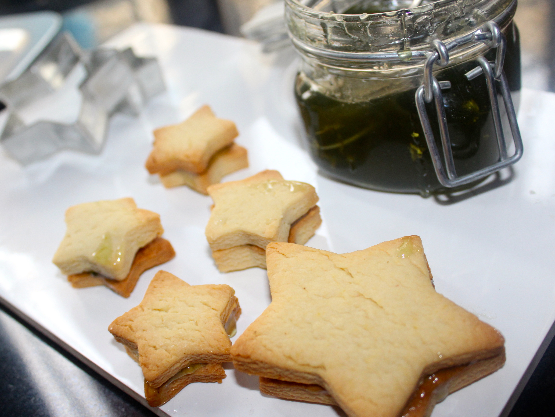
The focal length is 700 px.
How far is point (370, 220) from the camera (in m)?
0.259
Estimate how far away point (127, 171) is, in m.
0.318
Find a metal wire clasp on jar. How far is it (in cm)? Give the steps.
Position in the image: (438, 98)
Opposite edges: (463, 184), (471, 32)
Span in pixels = √((471 - 463)² + (184 - 32)²) = 152 px
Real span ≈ 4.9 cm
Depth = focal length · real span / span in pixels = 700 · 4.9 / 152 = 22.6 cm
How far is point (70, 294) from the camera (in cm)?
26.2
